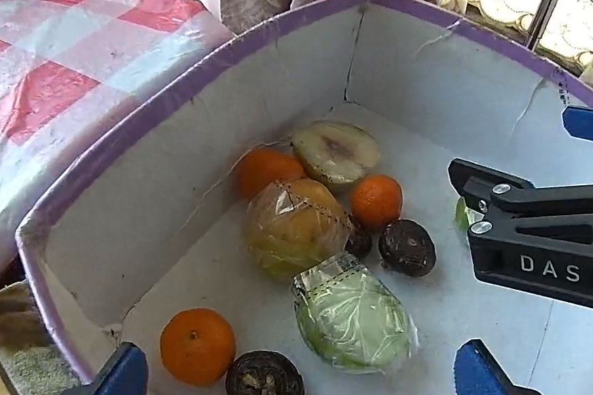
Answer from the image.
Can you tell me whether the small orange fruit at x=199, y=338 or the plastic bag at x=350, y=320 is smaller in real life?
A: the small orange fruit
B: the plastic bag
A
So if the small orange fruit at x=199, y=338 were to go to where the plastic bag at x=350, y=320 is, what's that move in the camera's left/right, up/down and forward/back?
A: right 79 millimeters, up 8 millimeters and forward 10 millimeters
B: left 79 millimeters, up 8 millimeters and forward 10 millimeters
A
